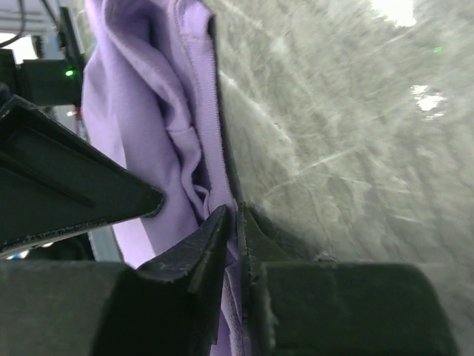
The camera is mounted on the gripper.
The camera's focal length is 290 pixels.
Lining my fingers up with the lilac cloth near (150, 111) takes a sideways move of 0.046 m left.
